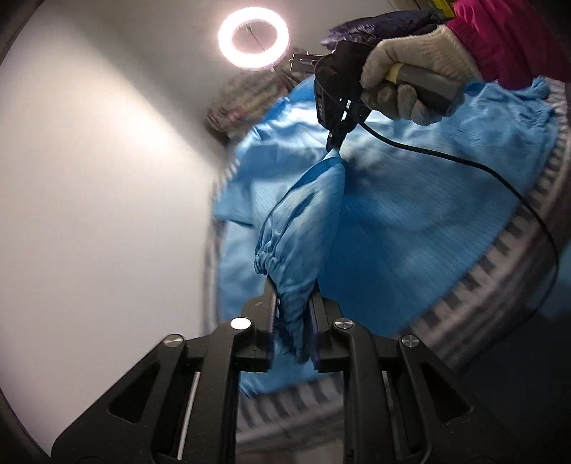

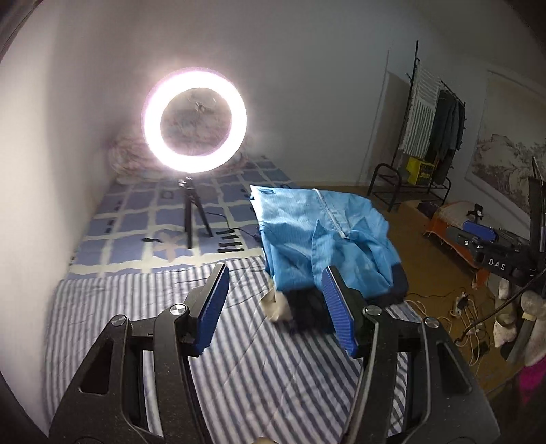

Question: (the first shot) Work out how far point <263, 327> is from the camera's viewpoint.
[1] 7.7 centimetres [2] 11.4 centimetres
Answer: 1

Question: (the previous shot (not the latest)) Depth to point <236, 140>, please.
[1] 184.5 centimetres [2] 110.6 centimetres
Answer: 2

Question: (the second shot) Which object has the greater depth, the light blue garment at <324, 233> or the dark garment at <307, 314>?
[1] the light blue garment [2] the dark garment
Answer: 1

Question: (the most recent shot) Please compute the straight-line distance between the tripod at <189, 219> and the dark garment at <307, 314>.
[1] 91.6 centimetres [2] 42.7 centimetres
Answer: 2

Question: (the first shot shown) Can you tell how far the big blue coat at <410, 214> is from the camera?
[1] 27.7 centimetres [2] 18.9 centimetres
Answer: 2

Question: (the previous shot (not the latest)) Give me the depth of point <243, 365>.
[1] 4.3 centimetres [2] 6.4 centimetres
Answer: 2

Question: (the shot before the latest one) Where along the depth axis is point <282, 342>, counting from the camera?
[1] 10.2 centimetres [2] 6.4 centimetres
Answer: 1

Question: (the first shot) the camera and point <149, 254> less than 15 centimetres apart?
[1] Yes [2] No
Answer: 2

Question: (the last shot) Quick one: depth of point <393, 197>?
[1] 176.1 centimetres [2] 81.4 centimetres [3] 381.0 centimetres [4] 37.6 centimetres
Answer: 1

